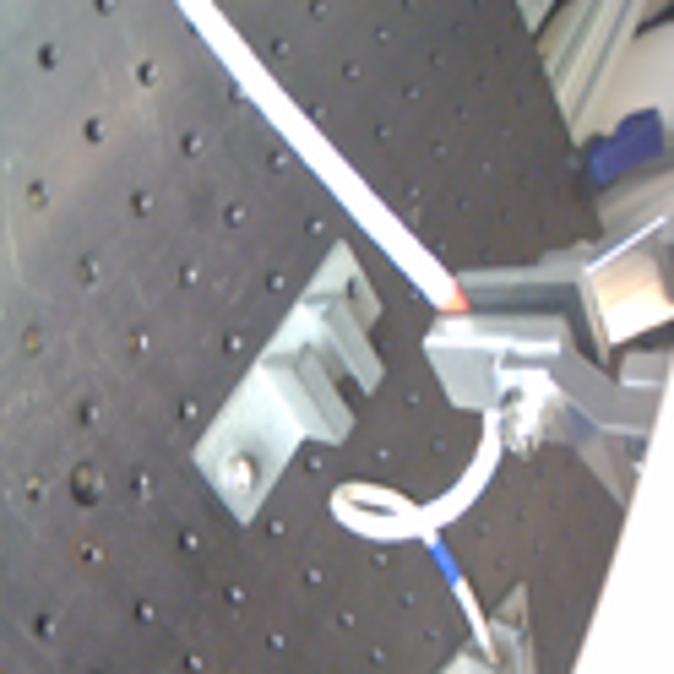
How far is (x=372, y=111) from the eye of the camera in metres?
0.24

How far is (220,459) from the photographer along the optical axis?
7.65 inches

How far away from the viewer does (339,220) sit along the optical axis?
0.23m

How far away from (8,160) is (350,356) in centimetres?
12.2

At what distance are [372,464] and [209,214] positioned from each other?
0.333 feet

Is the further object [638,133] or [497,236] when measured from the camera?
[638,133]

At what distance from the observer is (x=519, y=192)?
300 mm

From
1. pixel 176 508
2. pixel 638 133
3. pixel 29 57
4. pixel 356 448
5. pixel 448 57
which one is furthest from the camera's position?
pixel 638 133

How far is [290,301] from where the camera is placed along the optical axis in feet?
0.70

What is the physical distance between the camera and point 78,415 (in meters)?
0.17

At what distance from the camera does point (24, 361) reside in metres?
0.16

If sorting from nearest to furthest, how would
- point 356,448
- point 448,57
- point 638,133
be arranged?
point 356,448, point 448,57, point 638,133

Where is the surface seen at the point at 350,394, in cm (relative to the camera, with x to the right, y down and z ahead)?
(0.5, 1.7, 23.1)

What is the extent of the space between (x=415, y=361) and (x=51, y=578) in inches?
6.35

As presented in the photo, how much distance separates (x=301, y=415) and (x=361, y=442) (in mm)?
39

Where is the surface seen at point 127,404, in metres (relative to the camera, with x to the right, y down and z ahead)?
(-0.067, 0.016, 0.178)

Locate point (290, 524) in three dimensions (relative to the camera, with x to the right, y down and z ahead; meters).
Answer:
(-0.017, 0.053, 0.214)

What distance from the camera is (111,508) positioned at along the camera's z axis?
17.4 centimetres

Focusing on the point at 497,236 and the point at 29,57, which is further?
the point at 497,236

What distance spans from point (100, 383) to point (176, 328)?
29 mm

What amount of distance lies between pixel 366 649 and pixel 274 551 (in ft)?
0.20

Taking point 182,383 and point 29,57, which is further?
point 182,383

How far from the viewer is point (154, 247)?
184mm
